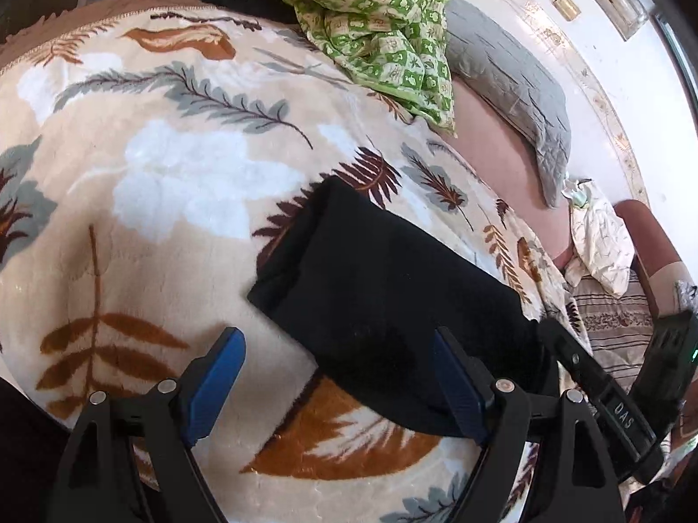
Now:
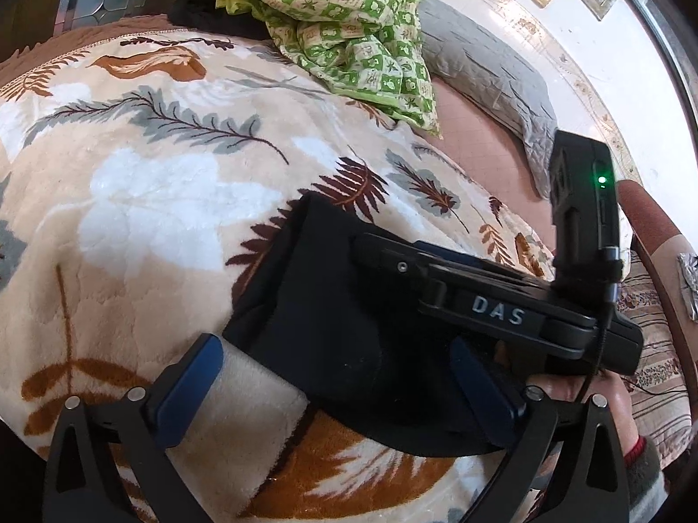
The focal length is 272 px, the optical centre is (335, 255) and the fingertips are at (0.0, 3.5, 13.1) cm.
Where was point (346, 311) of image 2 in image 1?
[357, 287]
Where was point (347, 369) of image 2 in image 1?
[354, 340]
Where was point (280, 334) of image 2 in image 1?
[299, 301]
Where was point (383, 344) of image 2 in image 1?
[387, 321]
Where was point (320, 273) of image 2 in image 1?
[337, 251]
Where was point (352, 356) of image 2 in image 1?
[359, 329]
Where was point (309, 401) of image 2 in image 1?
[317, 365]
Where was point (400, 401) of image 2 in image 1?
[397, 374]
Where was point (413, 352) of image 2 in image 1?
[412, 331]
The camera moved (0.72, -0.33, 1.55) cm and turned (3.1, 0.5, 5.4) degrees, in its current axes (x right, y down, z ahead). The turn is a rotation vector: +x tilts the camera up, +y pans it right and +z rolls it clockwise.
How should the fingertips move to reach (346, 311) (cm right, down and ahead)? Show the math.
Match in image 1: (357, 287)
Lens distortion: small
Corrected for the turn = (357, 287) rotated by (-3.1, -0.5, -5.4) degrees = (358, 300)
Shift in x = 358 − 346 = 12 px
Pixels from centre = 358 − 335 = 23 px
Depth = (focal length × move right − pixels from centre × move ahead) ÷ shift = (272 × 0.72 − 23 × 1.55) ÷ 12 = (195.84 − 35.65) ÷ 12 = 160.19 ÷ 12 = 13.3 cm
Right of the camera = (x − centre x) × depth ÷ focal length = (346 − 335) × 13.3 ÷ 272 = 0.5 cm
Down from the camera = (y − centre y) × depth ÷ focal length = (311 − 255) × 13.3 ÷ 272 = 2.7 cm
From the fingertips = (right, down, depth) − fingertips = (0.5, 2.7, 13.3) − (0.0, 3.5, 13.1) = (0.5, -0.8, 0.2) cm
Would closing now pinch that exact spot? yes
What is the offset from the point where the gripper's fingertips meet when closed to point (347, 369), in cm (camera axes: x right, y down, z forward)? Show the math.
Match in image 1: (354, 340)
Lens distortion: too large to triangulate
Depth by eye ≈ 11.8 cm
Right of the camera ≈ 0.5 cm
Down from the camera ≈ 5.3 cm
From the fingertips = (right, down, depth) − fingertips = (0.5, 5.3, 11.8) − (0.0, 3.5, 13.1) = (0.5, 1.8, -1.3) cm
Would closing now pinch that exact spot? maybe
